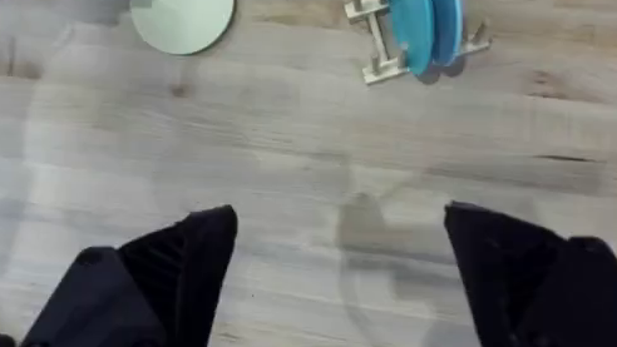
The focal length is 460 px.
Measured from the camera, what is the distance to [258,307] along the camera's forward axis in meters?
0.485

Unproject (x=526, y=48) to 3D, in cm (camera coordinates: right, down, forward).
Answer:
(21.9, -12.6, 44.9)

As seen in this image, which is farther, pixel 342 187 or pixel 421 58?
pixel 342 187

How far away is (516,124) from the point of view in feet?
1.471

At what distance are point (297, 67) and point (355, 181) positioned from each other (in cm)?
13.5

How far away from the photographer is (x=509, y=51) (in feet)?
1.482

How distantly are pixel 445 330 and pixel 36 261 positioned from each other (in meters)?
0.449

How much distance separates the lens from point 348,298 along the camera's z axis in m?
0.470

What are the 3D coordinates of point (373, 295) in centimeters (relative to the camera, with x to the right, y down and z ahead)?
(6.6, 12.5, 46.6)

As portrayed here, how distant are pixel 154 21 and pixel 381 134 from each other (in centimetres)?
27.3

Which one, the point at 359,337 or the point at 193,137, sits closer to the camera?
the point at 359,337

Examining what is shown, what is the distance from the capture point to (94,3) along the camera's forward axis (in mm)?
526

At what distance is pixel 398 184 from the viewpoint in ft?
1.526

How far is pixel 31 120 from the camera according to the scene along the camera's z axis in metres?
0.534

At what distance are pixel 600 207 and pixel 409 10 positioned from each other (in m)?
0.267

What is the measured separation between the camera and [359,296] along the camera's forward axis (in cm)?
46.8

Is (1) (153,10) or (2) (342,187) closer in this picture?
(2) (342,187)

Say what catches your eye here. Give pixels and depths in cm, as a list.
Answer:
- pale cream-yellow plate (183,5): 50.5 cm
- small wooden dish rack (376,39): 46.4 cm
